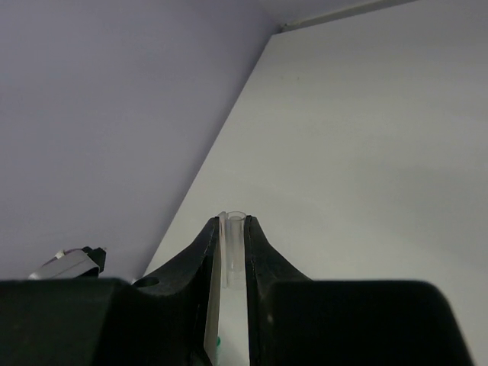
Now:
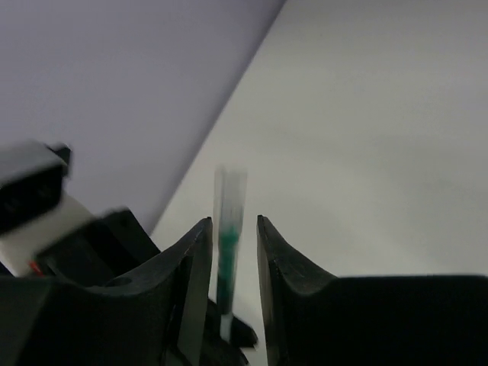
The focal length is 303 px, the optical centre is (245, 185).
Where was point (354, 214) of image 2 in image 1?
[327, 247]
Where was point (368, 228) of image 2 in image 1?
[340, 259]
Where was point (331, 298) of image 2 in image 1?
on the gripper
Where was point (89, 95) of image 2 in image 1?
[82, 142]
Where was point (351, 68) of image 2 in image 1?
[320, 111]
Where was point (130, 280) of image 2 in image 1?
on the gripper
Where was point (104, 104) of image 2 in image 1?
[97, 149]
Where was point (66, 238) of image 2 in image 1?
moved
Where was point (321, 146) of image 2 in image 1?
[297, 184]
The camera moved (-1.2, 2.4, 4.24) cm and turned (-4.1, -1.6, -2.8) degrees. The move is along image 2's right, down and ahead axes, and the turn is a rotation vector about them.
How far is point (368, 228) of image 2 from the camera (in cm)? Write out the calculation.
Match in image 1: (340, 259)
Lens distortion: small
With the camera's turn undone = (340, 259) rotated by (4.1, 1.6, 2.8) degrees = (345, 242)
Parallax in x = 345 − 368 = -23 px
Pixels from centre = 345 − 245 = 100 px
Depth = (focal length × move right − pixels from centre × move ahead) / parallax = (303 × (-1.2) − 100 × 4.24) / (-23) = (-363.6 − 424) / (-23) = -787.6 / (-23) = 34.2 cm
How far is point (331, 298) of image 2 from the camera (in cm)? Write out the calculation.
Match in image 1: it moves with the camera, so can't triangulate
Depth ≈ 3.3 cm
